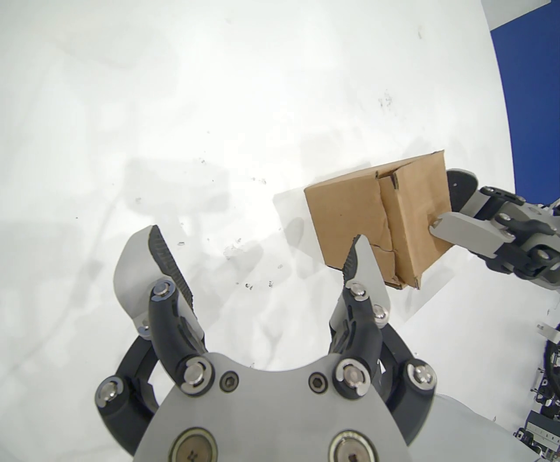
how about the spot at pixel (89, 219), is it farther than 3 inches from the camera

yes

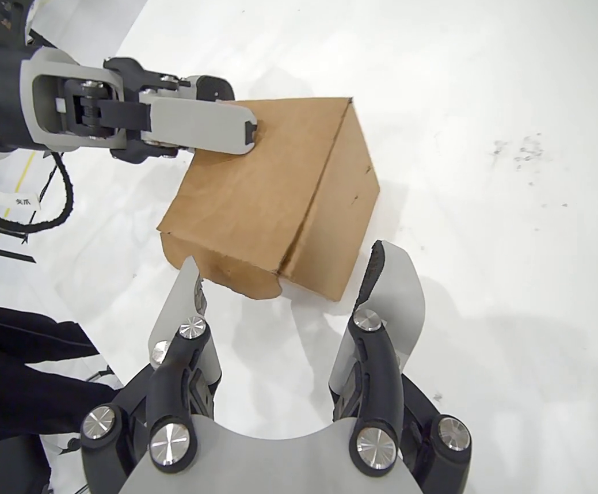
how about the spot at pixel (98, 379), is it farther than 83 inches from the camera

no

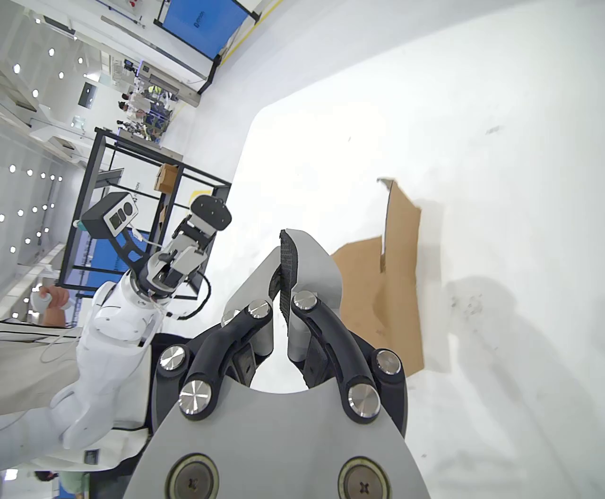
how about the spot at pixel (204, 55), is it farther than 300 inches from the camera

no

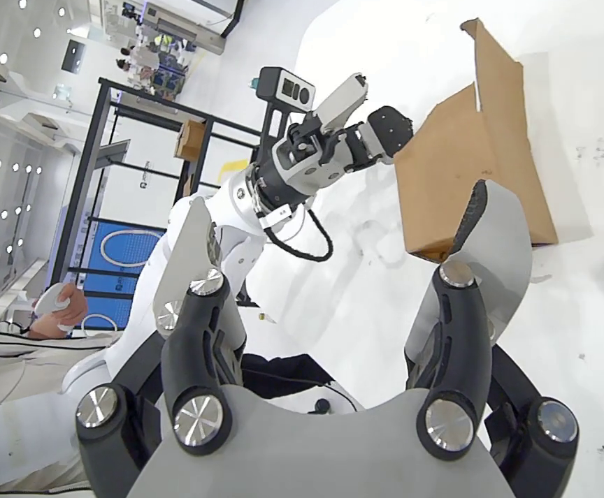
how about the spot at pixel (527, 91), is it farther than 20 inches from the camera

no

